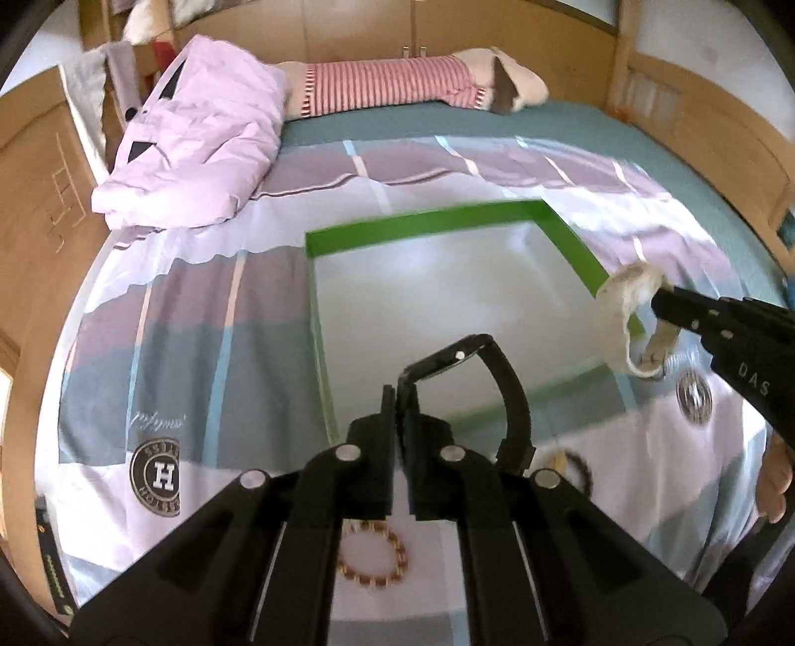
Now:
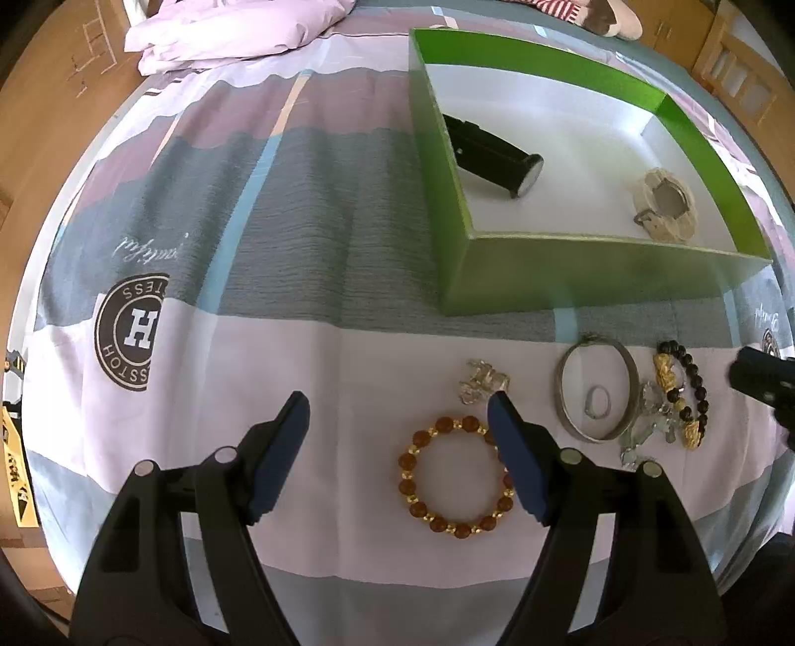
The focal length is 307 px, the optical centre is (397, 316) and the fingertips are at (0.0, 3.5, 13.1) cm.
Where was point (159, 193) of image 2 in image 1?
[153, 374]
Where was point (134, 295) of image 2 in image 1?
[154, 453]
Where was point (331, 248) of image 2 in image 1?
[278, 426]
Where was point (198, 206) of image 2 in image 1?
[186, 390]
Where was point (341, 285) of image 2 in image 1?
[287, 451]
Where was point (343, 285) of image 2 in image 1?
[288, 451]
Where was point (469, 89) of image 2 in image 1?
[357, 267]
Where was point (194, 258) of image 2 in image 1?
[192, 430]
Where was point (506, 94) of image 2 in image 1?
[389, 260]
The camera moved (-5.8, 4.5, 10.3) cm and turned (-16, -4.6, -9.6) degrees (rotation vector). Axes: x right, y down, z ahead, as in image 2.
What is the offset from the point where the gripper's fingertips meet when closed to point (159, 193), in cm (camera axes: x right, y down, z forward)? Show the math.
In image 1: (153, 374)
Lens distortion: too large to triangulate
Depth ~ 18.1 cm
Right of the camera ~ -19.7 cm
Down from the camera ~ -10.2 cm
Offset = (right, down, depth) - fingertips = (-19.7, -10.2, 18.1) - (0.0, 3.5, 13.1) = (-19.7, -13.7, 5.0) cm
Between the fingers? no
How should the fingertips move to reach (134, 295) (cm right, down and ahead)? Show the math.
In image 1: (154, 453)
Lens distortion: too large to triangulate
Depth ~ 15.6 cm
Right of the camera ~ -18.5 cm
Down from the camera ~ -1.5 cm
Offset = (right, down, depth) - fingertips = (-18.5, -1.5, 15.6) - (0.0, 3.5, 13.1) = (-18.5, -5.0, 2.5) cm
Between the fingers? no
